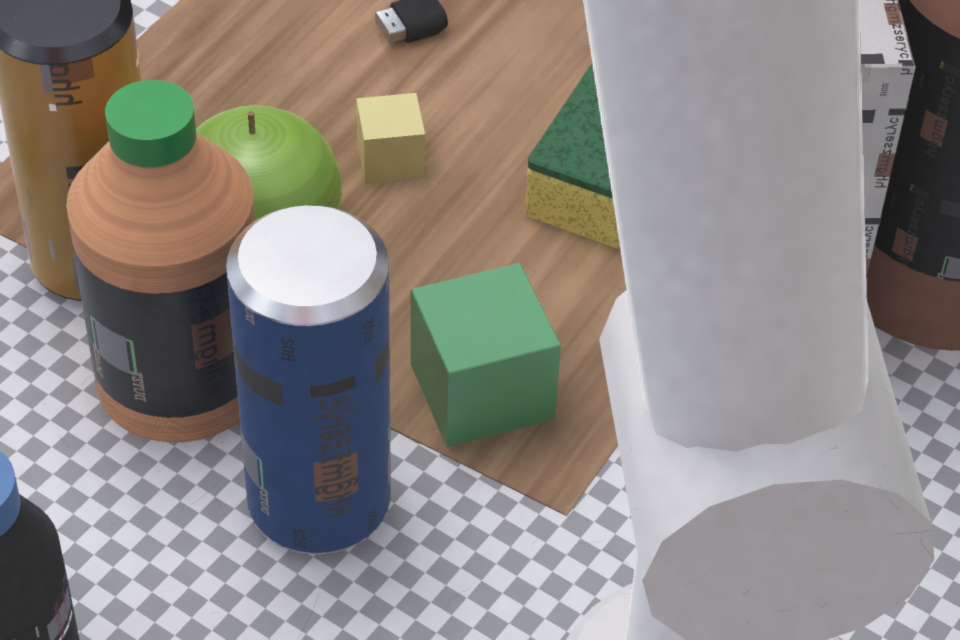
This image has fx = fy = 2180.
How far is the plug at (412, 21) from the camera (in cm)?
96.9
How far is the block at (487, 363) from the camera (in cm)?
83.1
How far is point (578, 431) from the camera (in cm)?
83.5
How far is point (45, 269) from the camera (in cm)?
86.1
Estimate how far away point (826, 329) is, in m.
0.54
